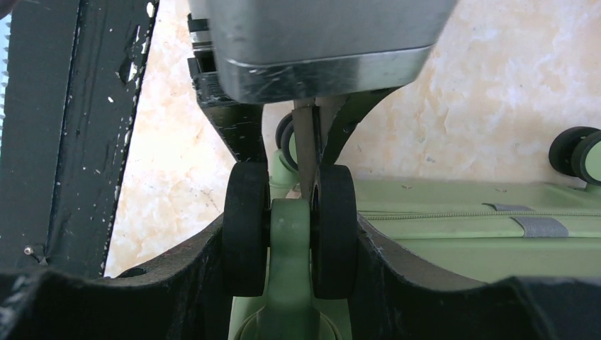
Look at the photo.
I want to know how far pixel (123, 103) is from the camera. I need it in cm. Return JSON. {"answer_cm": 30.2}
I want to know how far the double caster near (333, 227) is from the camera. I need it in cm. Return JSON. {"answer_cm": 10.1}
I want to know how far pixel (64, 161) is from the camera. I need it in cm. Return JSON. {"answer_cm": 31.3}
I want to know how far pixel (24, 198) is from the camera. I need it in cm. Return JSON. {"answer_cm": 31.9}
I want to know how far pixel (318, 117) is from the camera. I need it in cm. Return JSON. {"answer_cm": 14.8}
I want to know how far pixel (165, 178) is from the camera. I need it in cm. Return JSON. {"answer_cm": 32.8}
